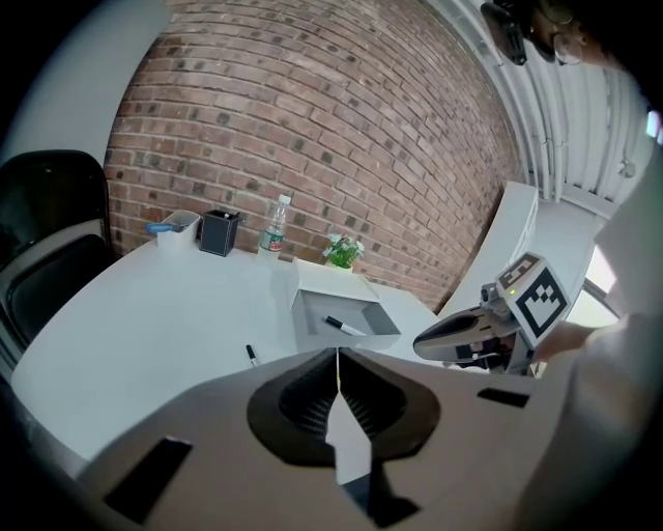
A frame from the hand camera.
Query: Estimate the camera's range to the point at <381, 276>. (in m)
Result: I'd say 0.819 m.
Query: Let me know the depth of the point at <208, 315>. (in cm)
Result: It's about 23.6 cm away.
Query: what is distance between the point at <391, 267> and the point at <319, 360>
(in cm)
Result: That's roughly 79.1 cm.
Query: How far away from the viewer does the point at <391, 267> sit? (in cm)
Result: The point at <391, 267> sits about 81.2 cm away.
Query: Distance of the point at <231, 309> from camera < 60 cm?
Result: yes
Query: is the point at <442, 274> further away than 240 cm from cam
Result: no
